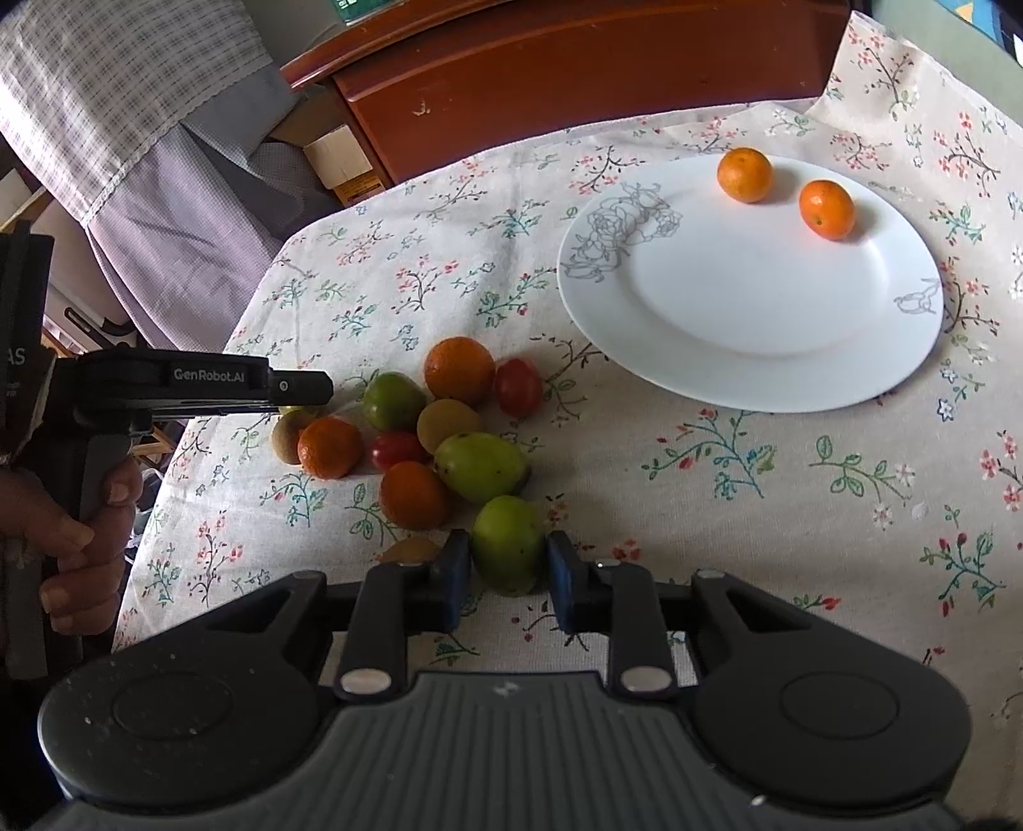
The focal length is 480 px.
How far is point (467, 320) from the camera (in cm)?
25.8
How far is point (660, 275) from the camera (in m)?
0.224
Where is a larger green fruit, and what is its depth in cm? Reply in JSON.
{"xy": [481, 465], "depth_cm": 17.5}
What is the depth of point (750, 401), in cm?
16.1
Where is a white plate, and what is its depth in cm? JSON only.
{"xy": [711, 295], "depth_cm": 20.6}
